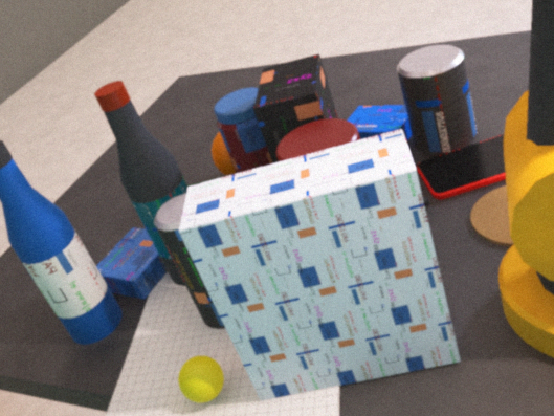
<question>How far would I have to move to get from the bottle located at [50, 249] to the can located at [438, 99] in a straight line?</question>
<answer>0.442 meters</answer>
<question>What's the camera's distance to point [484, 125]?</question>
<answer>0.809 meters</answer>
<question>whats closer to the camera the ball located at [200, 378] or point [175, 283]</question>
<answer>the ball located at [200, 378]</answer>
